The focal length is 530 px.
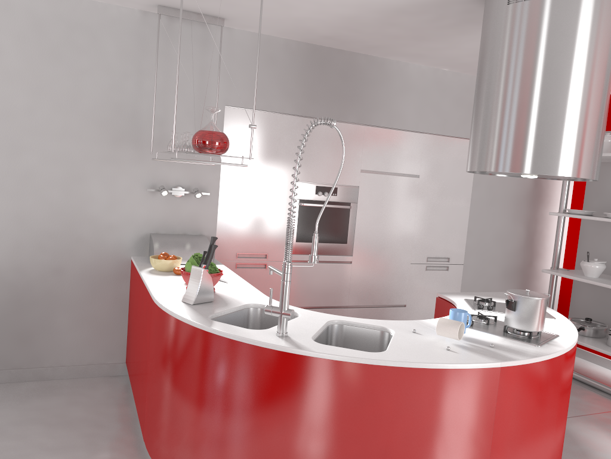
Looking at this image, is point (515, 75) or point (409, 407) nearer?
point (409, 407)

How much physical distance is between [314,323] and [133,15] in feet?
8.38

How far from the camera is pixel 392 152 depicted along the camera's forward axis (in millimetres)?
4571

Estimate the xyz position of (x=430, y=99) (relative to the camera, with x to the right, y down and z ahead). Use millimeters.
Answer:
(1100, -1142, 4655)

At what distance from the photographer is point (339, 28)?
12.1 feet

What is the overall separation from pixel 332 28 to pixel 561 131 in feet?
6.11

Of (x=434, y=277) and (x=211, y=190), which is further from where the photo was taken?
(x=434, y=277)

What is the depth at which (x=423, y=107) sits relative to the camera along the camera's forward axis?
4638 mm

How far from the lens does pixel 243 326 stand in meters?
2.69

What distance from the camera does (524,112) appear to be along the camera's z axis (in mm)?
2495

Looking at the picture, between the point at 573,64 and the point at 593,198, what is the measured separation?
290cm

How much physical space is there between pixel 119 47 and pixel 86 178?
93 centimetres

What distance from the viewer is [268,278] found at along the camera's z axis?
14.0ft

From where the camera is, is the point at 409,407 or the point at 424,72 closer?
the point at 409,407

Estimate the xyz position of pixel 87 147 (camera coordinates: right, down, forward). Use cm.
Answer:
(-149, -56, 362)

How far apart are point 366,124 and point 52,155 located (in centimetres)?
241

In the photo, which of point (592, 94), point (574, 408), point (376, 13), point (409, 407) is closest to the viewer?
point (409, 407)

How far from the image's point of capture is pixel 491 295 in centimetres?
349

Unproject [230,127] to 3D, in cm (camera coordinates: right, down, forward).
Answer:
(-57, -77, 399)

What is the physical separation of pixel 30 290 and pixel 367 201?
266 cm

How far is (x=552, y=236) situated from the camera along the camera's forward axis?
543cm

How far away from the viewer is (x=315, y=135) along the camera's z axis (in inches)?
168

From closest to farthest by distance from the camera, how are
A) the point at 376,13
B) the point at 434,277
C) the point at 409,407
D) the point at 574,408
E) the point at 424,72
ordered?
the point at 409,407 < the point at 376,13 < the point at 574,408 < the point at 424,72 < the point at 434,277
